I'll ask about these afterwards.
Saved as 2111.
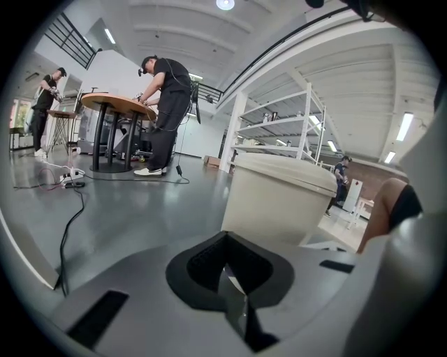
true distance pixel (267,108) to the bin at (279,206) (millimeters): 2213
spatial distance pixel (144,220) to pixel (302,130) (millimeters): 1673
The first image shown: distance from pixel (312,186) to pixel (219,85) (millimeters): 7724
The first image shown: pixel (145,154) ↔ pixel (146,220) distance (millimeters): 1490
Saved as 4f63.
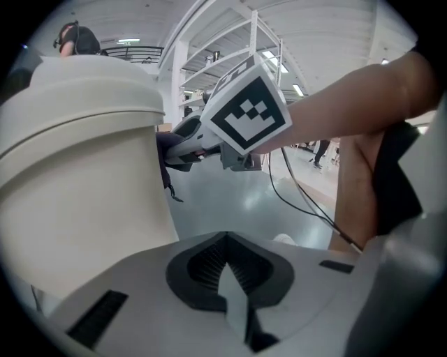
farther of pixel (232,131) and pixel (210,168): pixel (210,168)
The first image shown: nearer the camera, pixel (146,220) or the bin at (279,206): bin at (279,206)
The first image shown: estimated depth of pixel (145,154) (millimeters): 1477
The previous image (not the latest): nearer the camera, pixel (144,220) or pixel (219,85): pixel (144,220)
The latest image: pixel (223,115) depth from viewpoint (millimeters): 80
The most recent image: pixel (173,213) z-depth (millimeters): 457
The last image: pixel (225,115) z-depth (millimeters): 80
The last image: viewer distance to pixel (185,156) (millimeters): 145
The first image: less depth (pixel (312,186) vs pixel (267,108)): pixel (312,186)
